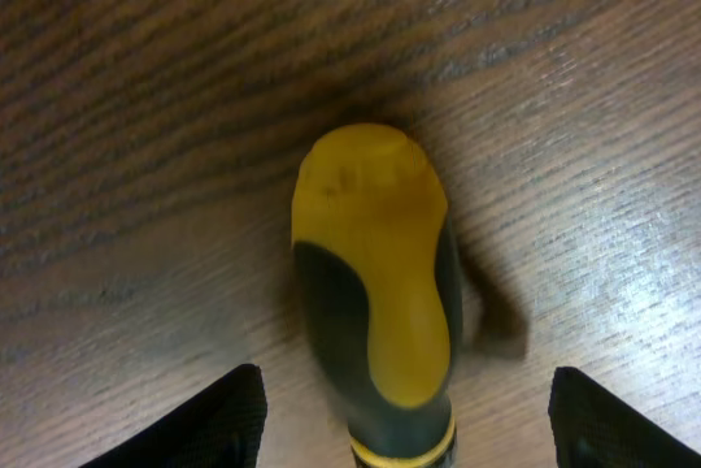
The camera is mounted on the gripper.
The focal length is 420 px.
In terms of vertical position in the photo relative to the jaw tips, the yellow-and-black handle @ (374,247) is further up.
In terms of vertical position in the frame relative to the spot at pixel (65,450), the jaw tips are further up.
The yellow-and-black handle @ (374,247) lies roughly 0.04 meters from the fingertips.
